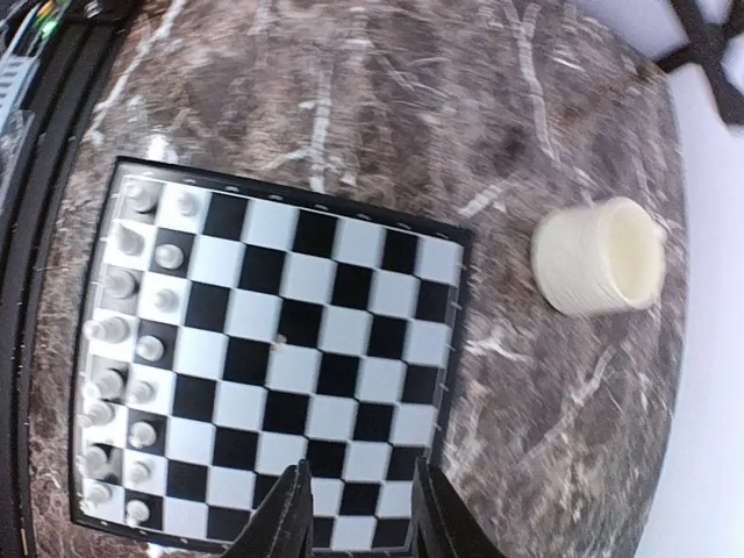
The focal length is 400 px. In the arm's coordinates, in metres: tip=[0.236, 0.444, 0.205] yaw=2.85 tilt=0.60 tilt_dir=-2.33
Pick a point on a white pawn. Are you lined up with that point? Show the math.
White pawn: pixel (112, 330)
Spot straight below the gripper: (288, 377)
Gap right in the image ≈ -0.123 m
Gap up in the image ≈ 0.030 m
Image right, in the arm's axes = (cos(yaw), sin(yaw)) = (cos(2.85), sin(2.85)) = (-0.958, 0.287)
Image up, in the arm's axes = (-sin(yaw), cos(yaw)) = (-0.287, -0.958)
Move = gap right · image right + gap up · image up = -0.123 · (-0.958, 0.287) + 0.030 · (-0.287, -0.958) = (0.109, -0.064) m
Target = tip + move = (0.236, 0.444) + (0.109, -0.064) = (0.345, 0.380) m
Length of the move = √(0.109² + (-0.064)²) = 0.126 m
Lined up (within 0.02 m)? 0.126 ≥ 0.02, so no
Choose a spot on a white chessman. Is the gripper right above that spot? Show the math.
White chessman: pixel (141, 197)
Spot straight below the gripper: (288, 377)
Gap right in the image ≈ -0.105 m
Gap up in the image ≈ 0.121 m
Image right, in the arm's axes = (cos(yaw), sin(yaw)) = (cos(2.85), sin(2.85)) = (-0.958, 0.287)
Image up, in the arm's axes = (-sin(yaw), cos(yaw)) = (-0.287, -0.958)
Move = gap right · image right + gap up · image up = -0.105 · (-0.958, 0.287) + 0.121 · (-0.287, -0.958) = (0.066, -0.146) m
Target = tip + move = (0.236, 0.444) + (0.066, -0.146) = (0.302, 0.298) m
Length of the move = √(0.066² + (-0.146)²) = 0.160 m
Lined up (within 0.02 m)? 0.160 ≥ 0.02, so no
